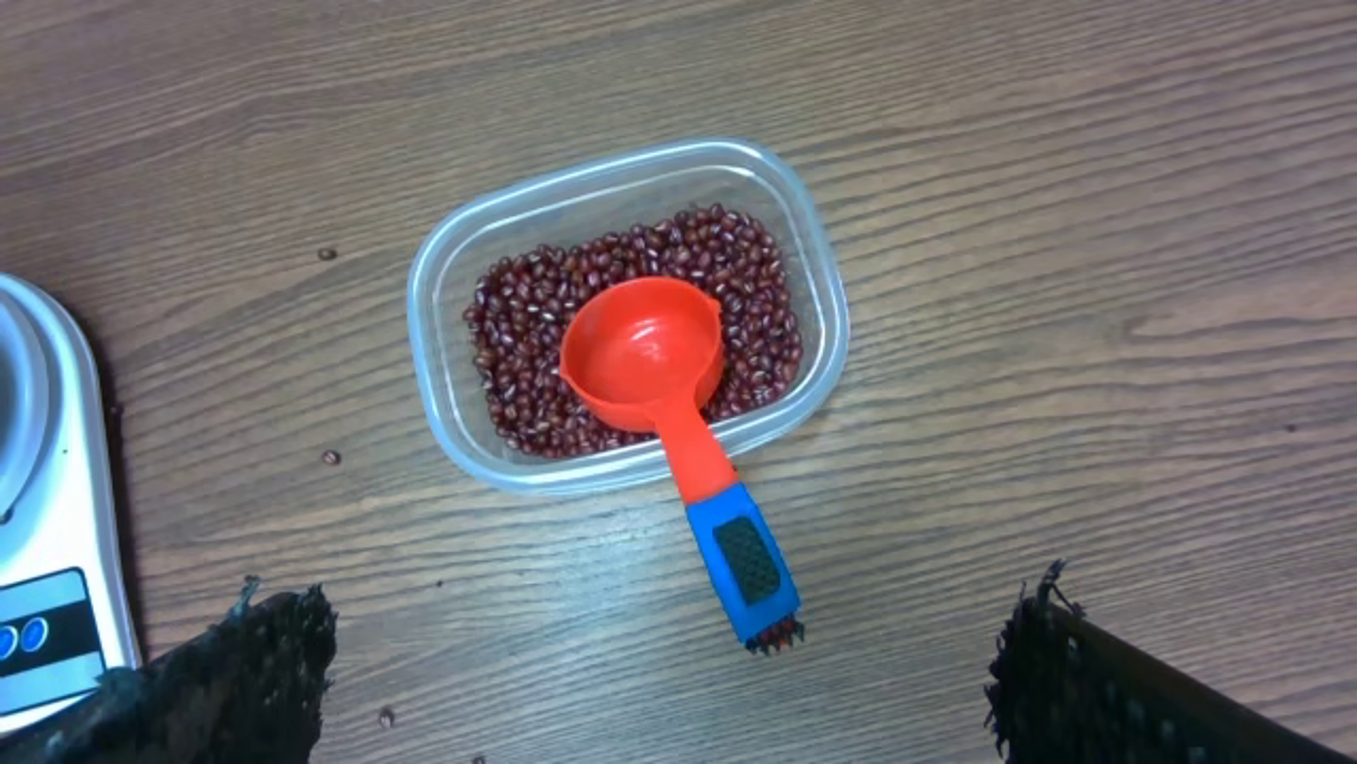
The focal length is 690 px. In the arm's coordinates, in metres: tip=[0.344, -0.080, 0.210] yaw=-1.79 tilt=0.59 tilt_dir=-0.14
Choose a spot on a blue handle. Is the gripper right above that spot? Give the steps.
Blue handle: at (743, 561)
Where the gripper would land: (693, 553)
Error right in the image ≈ 0.015 m
Error up in the image ≈ -0.003 m
Image right, in the arm's axes = (cos(yaw), sin(yaw)) = (cos(-1.79), sin(-1.79)) = (-0.217, -0.976)
Image up, in the arm's axes = (-sin(yaw), cos(yaw)) = (0.976, -0.217)
Move = error right * image right + error up * image up = 0.015 * (-0.217, -0.976) + (-0.003) * (0.976, -0.217) = (-0.006, -0.014) m
Goal = tip + move = (0.344, -0.080) + (-0.006, -0.014) = (0.338, -0.094) m
Distance to move = sqrt((-0.006)^2 + (-0.014)^2) = 0.015 m
Lined up (within 0.02 m)? 0.015 < 0.02, so yes
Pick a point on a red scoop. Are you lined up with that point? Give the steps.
Red scoop: at (647, 359)
Where the gripper would land: (693, 553)
Error right in the image ≈ -0.021 m
Error up in the image ≈ 0.073 m
Image right, in the arm's axes = (cos(yaw), sin(yaw)) = (cos(-1.79), sin(-1.79)) = (-0.217, -0.976)
Image up, in the arm's axes = (-sin(yaw), cos(yaw)) = (0.976, -0.217)
Move = error right * image right + error up * image up = -0.021 * (-0.217, -0.976) + 0.073 * (0.976, -0.217) = (0.076, 0.005) m
Goal = tip + move = (0.344, -0.080) + (0.076, 0.005) = (0.420, -0.075) m
Distance to move = sqrt(0.076^2 + 0.005^2) = 0.076 m
Lined up (within 0.02 m)? 0.076 >= 0.02, so no
